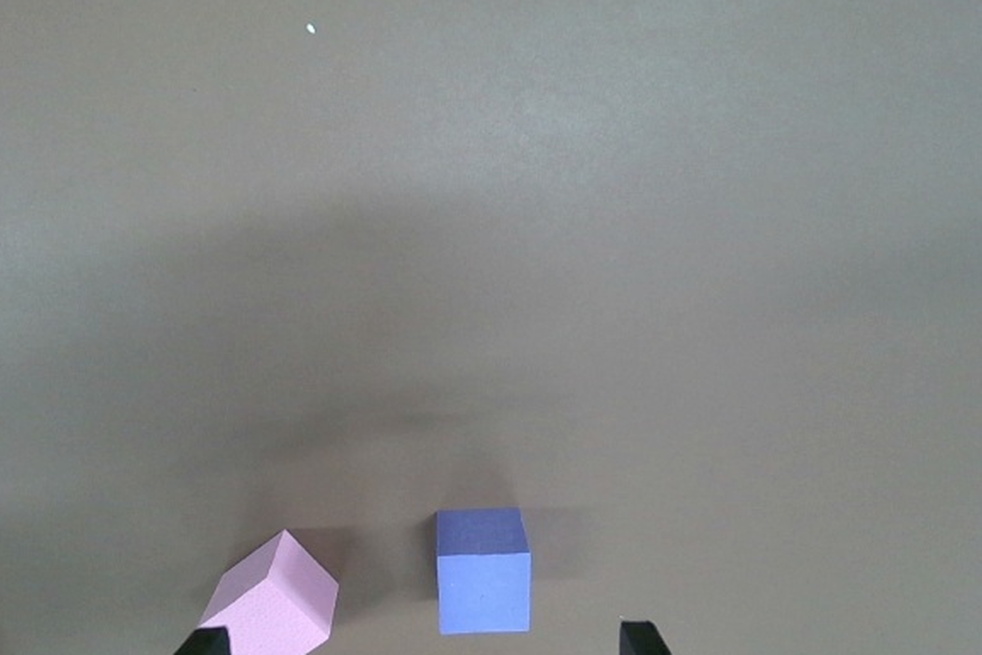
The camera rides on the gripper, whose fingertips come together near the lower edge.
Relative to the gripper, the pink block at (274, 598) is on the left.
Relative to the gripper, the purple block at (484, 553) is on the right.
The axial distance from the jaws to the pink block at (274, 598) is 241 millimeters.
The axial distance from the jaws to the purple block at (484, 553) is 248 millimeters.
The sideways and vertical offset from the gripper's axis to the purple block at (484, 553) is 22 millimeters to the right and 70 millimeters down.
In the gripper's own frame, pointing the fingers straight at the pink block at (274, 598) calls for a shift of 110 millimeters to the left and 96 millimeters down.
